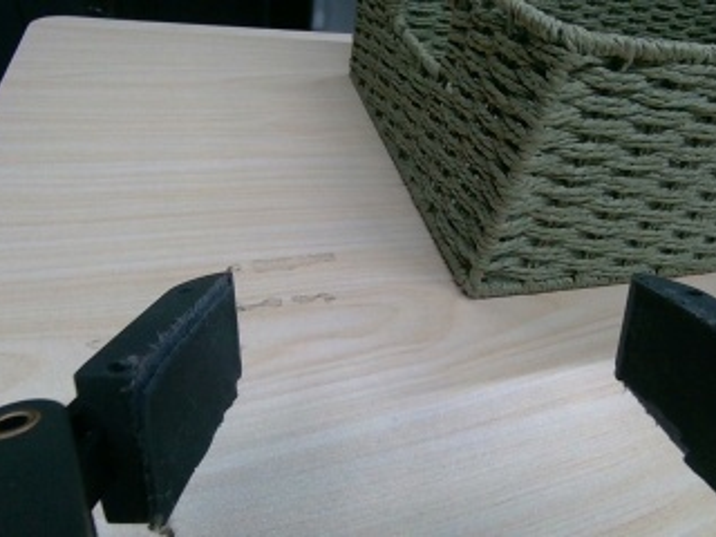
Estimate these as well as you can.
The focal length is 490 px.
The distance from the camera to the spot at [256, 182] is 11.1 in.
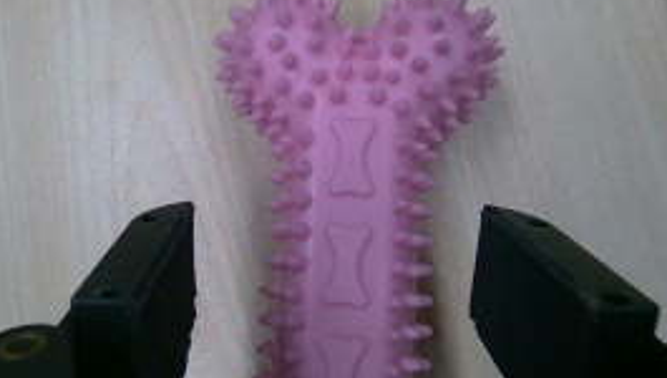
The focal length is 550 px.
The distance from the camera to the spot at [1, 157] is 5.3 in.
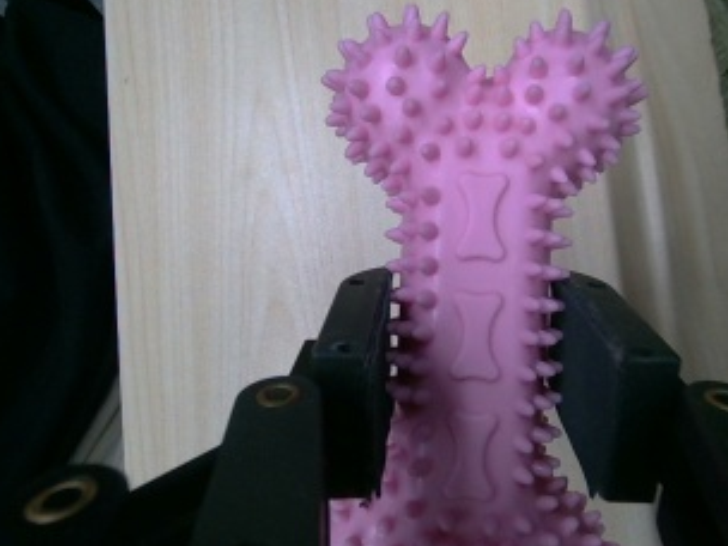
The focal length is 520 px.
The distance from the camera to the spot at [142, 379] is 8.6 in.
